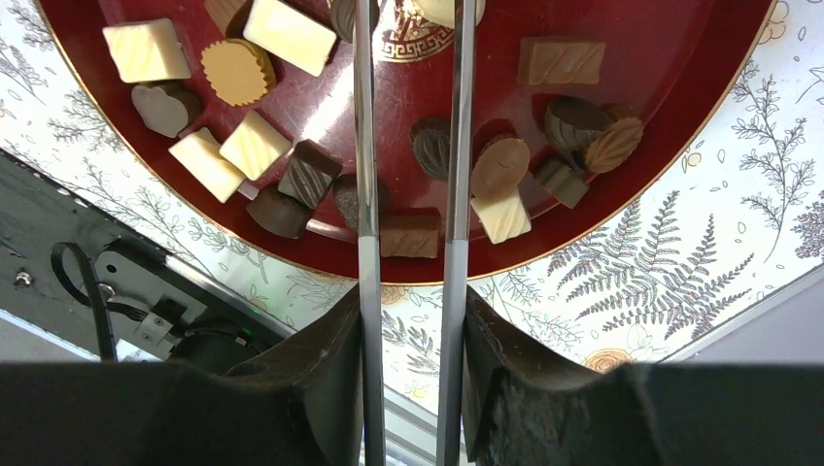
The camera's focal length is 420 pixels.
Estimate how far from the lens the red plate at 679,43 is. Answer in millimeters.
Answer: 195 mm.
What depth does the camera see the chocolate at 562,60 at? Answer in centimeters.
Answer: 18.6 cm.
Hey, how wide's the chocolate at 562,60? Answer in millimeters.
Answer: 19 mm.
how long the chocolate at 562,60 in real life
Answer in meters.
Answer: 0.035 m.
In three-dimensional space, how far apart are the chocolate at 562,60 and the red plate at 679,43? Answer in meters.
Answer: 0.061 m.
